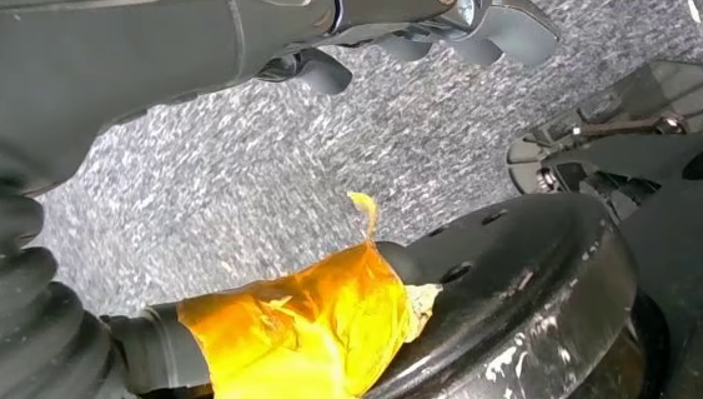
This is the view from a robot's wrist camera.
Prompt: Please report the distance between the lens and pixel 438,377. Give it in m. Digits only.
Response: 0.098

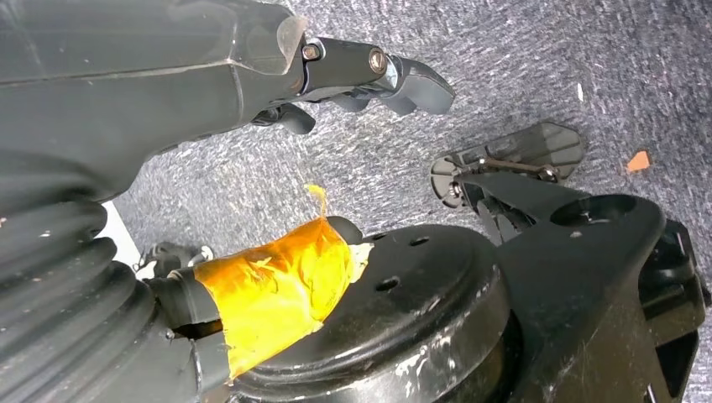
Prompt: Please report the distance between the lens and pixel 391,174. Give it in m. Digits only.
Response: 0.681

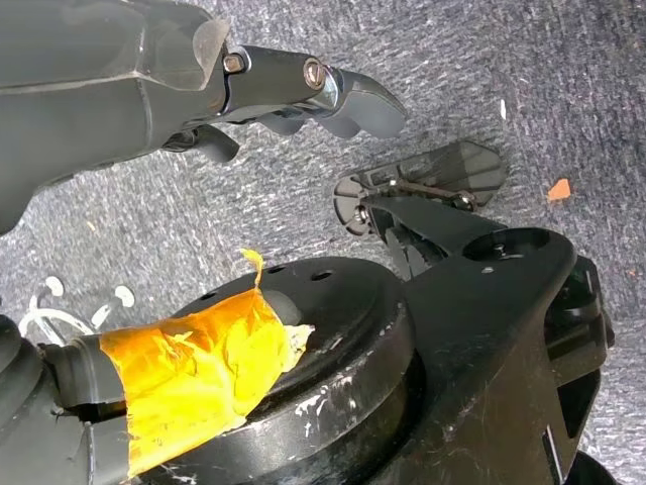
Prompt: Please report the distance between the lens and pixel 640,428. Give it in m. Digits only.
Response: 0.659

